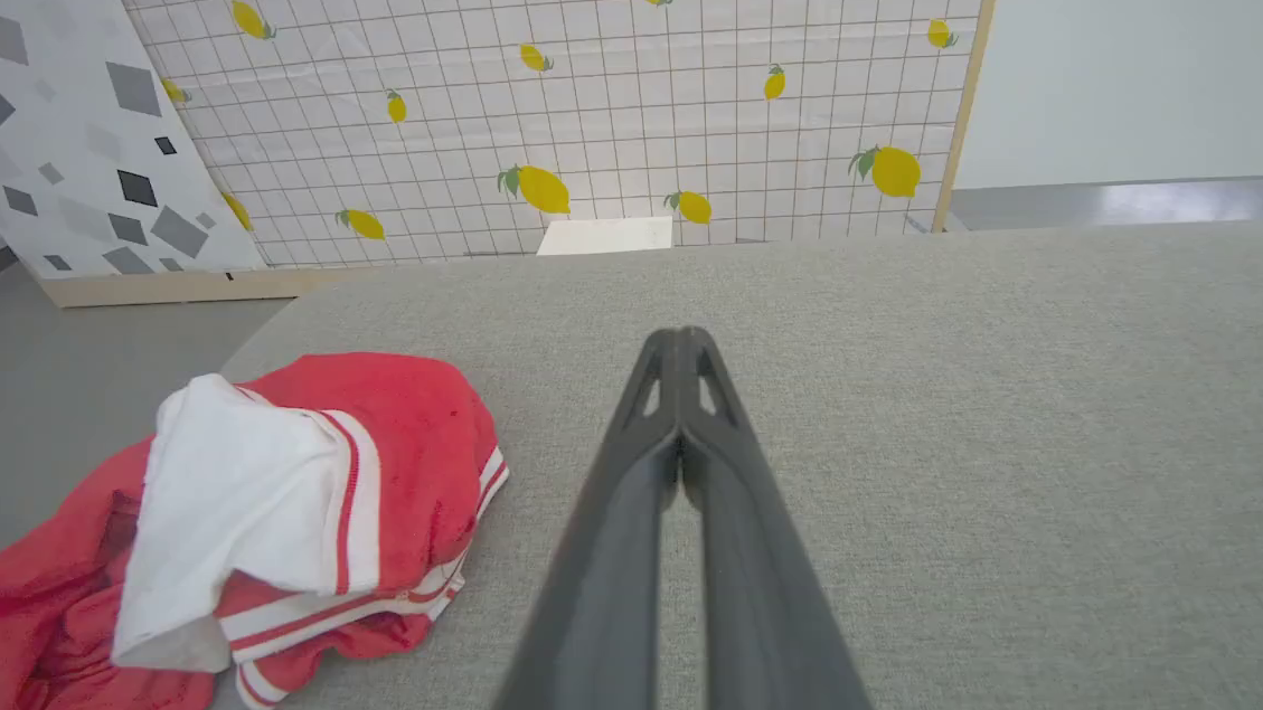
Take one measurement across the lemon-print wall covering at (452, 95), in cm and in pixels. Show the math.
Real size ≈ 124.1 cm
Edge pixels: (169, 95), (960, 95)
Size in the image = 960 - 169 = 791 px
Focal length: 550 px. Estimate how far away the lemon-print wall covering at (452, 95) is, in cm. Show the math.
Distance from the camera = focal length * real size / size in the image = 550 * 124.1 / 791 = 86.3 cm
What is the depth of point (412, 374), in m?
0.25
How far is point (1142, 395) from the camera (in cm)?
27.0
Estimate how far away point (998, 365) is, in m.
0.29
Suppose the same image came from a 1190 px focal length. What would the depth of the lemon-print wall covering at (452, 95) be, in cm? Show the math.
Distance from the camera = focal length * real size / size in the image = 1190 * 124.1 / 791 = 186.7 cm
